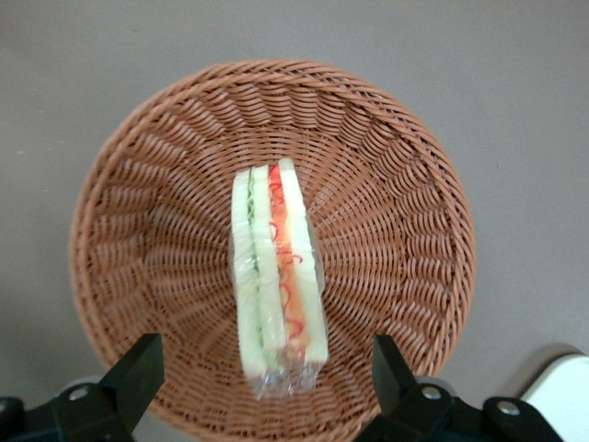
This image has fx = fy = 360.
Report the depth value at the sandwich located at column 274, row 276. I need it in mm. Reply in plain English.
The distance from the camera to the sandwich located at column 274, row 276 is 207 mm.
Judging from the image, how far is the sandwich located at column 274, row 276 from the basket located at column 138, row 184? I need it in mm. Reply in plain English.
As the crow flies, the sandwich located at column 274, row 276 to the basket located at column 138, row 184 is 139 mm.
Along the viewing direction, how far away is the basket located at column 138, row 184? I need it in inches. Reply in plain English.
The basket located at column 138, row 184 appears at a camera distance of 11 in.
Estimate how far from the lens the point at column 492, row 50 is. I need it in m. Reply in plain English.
The camera is separated from the point at column 492, row 50 by 0.29 m.
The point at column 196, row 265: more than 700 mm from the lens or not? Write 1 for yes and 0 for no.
0
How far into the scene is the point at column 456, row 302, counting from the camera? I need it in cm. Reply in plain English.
From where the picture was taken, the point at column 456, row 302 is about 26 cm away.
